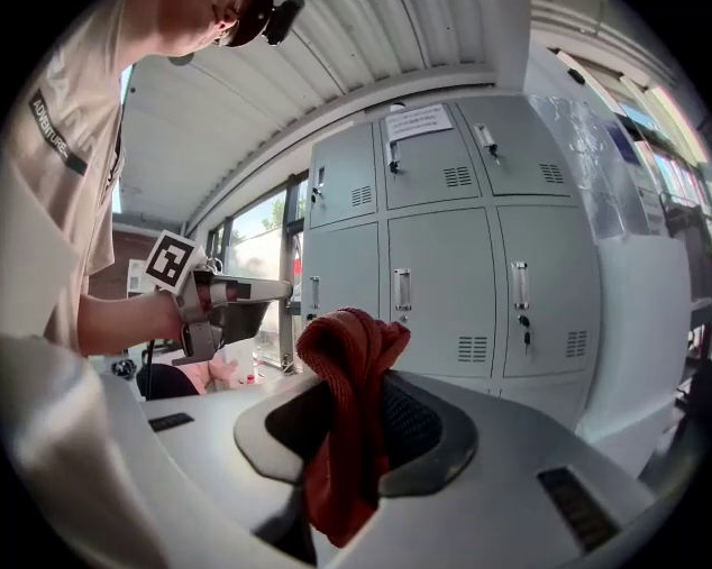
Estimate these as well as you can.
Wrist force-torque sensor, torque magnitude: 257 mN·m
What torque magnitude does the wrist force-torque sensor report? The wrist force-torque sensor reports a torque magnitude of 257 mN·m.
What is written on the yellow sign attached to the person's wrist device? The marker is black and white.
Say the depth of pixel column 215, row 221. Report lengths in meters. No need to be exact. Answer in JSON. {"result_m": 2.68}
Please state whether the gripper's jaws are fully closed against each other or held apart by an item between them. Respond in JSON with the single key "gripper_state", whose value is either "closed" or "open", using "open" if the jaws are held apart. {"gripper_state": "open"}
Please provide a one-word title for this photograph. Lockers
Give me the range from the camera to the raised silver handles at column 404, row 288. Report lengths in meters. No need to be exact. Answer in JSON. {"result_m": 0.43}
Tell me the distance from the viewpoint to pixel column 289, row 199. Report lengths in meters. No need to be exact. Answer in JSON. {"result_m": 1.75}
